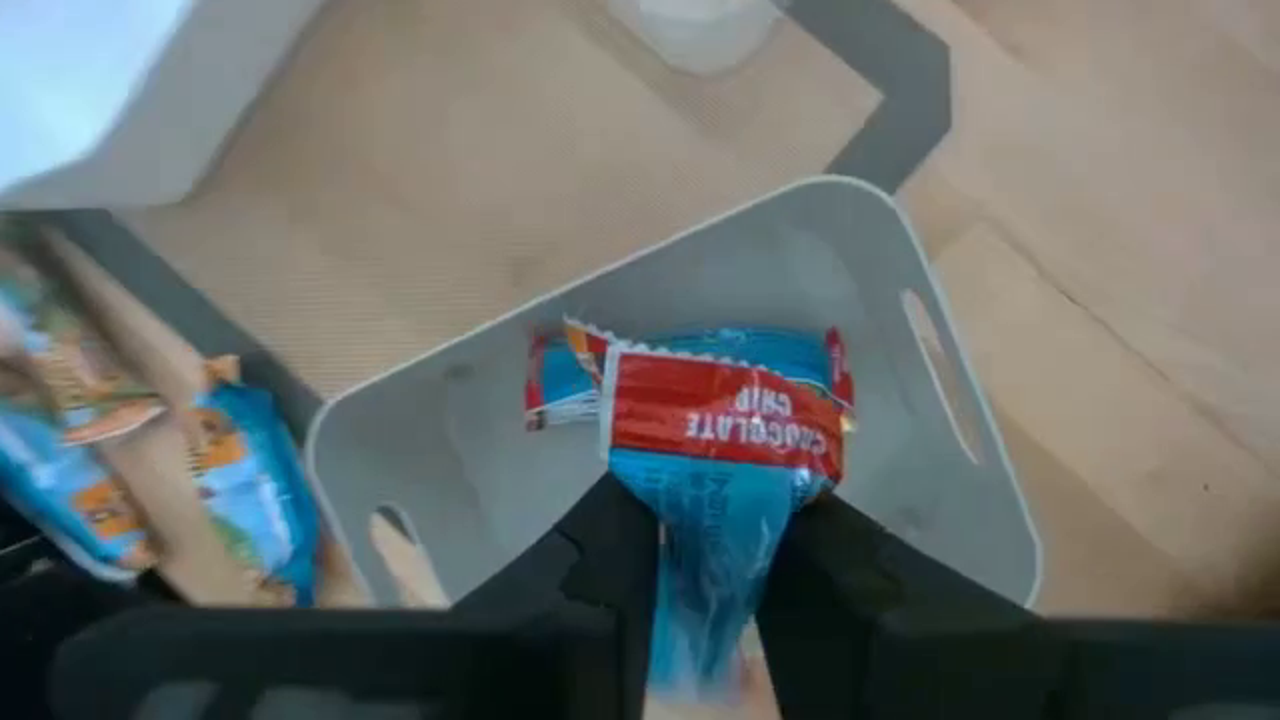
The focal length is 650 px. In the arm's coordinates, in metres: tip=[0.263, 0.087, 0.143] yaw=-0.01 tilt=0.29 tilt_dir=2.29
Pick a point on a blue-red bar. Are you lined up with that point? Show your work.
Blue-red bar: at (715, 465)
Where the gripper would land: (701, 470)
Offset right in the picture ≈ 0.005 m
Offset up in the picture ≈ 0.012 m
Picture right, in the arm's axes = (cos(yaw), sin(yaw)) = (cos(-0.01), sin(-0.01)) = (1.000, -0.010)
Picture up, in the arm's axes = (-sin(yaw), cos(yaw)) = (0.010, 1.000)
Move = offset right · picture right + offset up · picture up = 0.005 · (1.000, -0.010) + 0.012 · (0.010, 1.000) = (0.005, 0.012) m
Goal = tip + move = (0.263, 0.087) + (0.005, 0.012) = (0.268, 0.099) m
Distance to move = √(0.005² + 0.012²) = 0.013 m
Lined up (within 0.02 m)? 0.013 < 0.02, so yes
